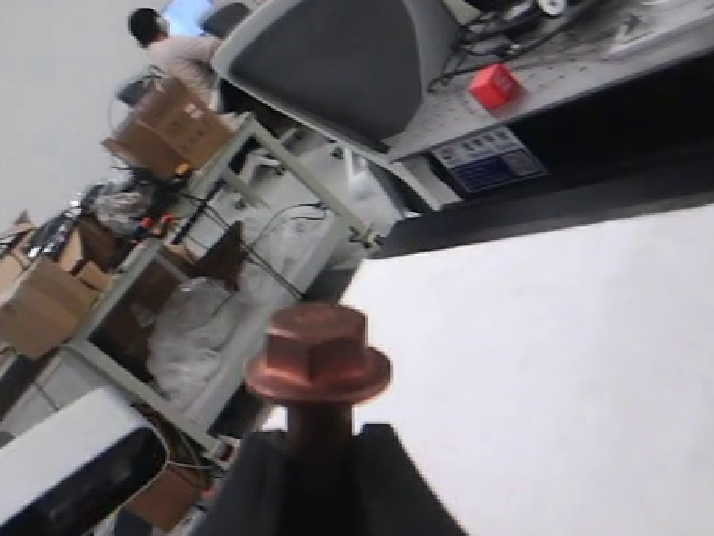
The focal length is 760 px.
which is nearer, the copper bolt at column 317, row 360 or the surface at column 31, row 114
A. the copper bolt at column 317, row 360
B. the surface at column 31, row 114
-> A. the copper bolt at column 317, row 360
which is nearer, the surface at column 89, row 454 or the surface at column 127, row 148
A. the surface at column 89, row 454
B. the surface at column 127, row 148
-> A. the surface at column 89, row 454
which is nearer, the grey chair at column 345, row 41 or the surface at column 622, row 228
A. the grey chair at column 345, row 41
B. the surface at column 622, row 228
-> B. the surface at column 622, row 228
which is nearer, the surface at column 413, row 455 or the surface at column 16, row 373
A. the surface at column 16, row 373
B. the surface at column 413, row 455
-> B. the surface at column 413, row 455
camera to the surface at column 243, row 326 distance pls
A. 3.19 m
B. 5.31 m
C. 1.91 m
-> A. 3.19 m
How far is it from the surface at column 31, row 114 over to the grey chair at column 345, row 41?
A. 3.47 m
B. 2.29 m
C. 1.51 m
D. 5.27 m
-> A. 3.47 m
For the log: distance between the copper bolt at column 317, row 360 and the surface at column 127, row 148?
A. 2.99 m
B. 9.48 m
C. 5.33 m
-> A. 2.99 m
